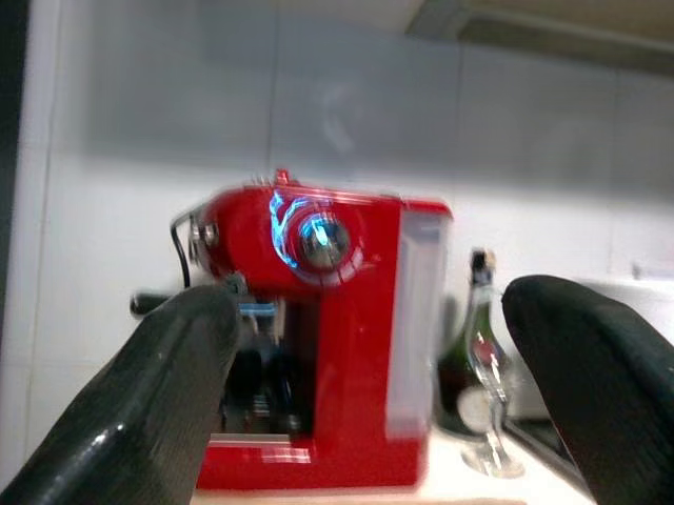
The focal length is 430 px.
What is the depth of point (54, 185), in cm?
52.1
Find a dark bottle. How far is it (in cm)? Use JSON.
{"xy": [461, 409], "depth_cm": 51.4}
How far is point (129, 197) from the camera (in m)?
0.541
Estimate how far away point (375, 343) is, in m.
0.390
